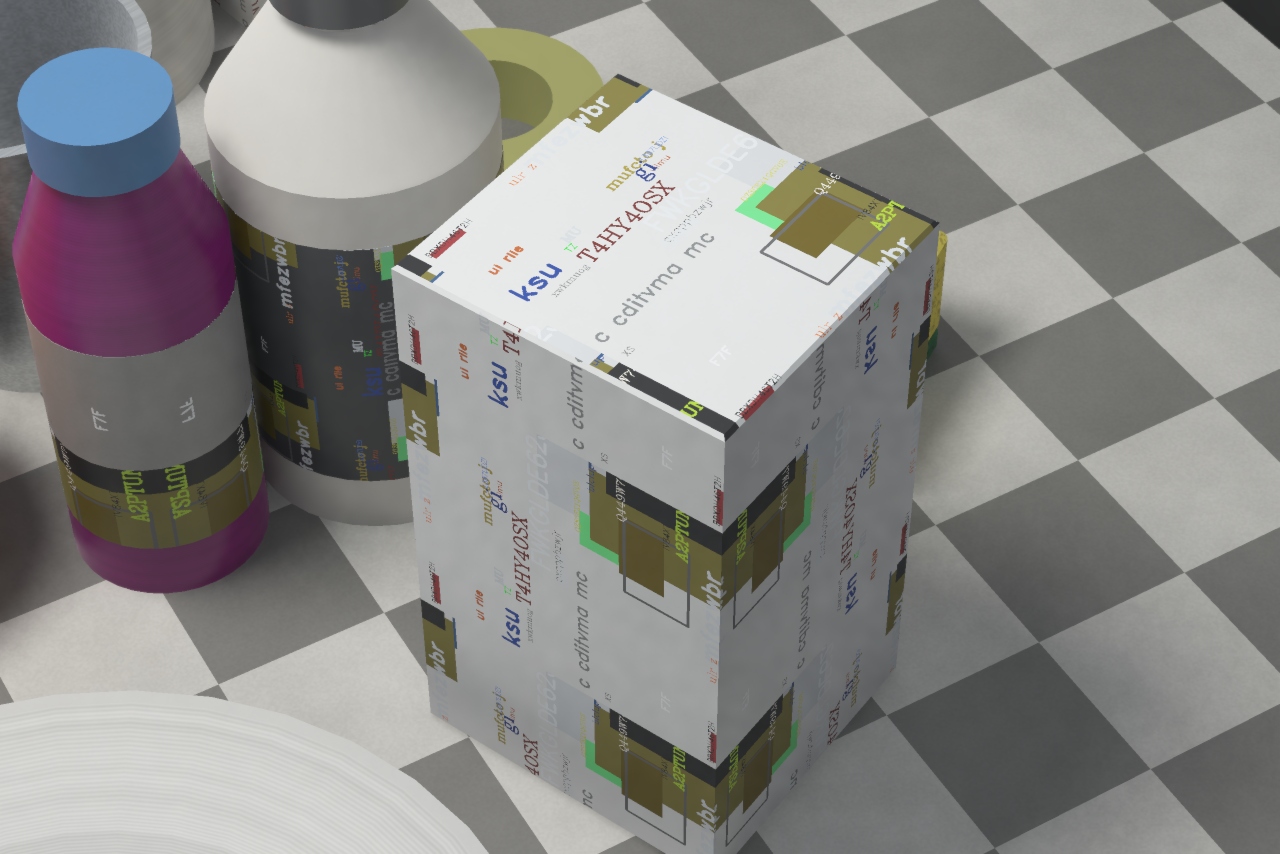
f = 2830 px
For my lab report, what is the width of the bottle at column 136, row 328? 1.7 inches
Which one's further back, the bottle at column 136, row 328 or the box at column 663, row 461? The bottle
